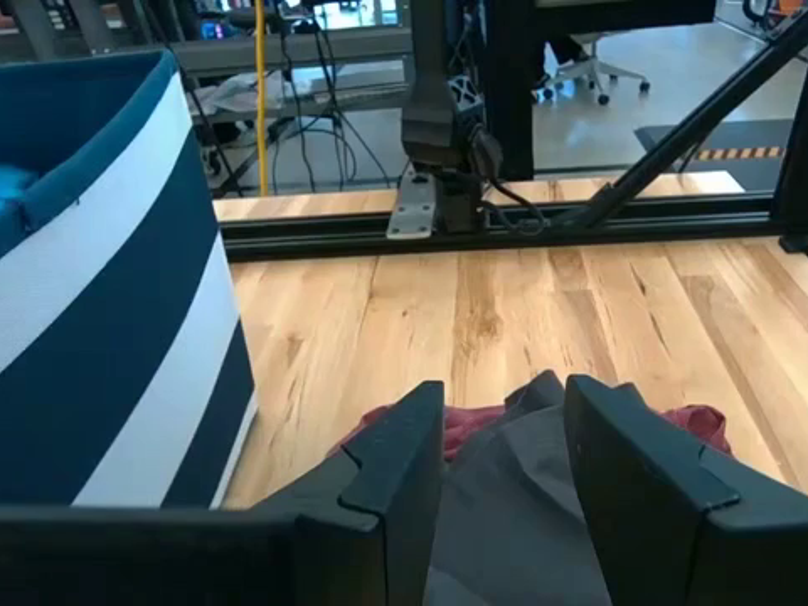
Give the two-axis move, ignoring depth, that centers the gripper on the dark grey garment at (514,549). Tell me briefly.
I'd say 1.4 cm right and 13.7 cm down.
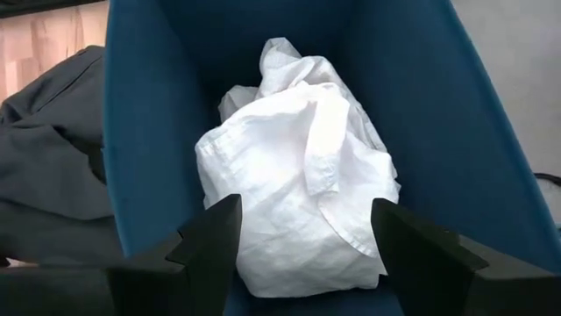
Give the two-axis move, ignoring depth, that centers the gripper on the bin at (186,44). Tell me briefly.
I'd say 12.9 cm left and 6.6 cm up.
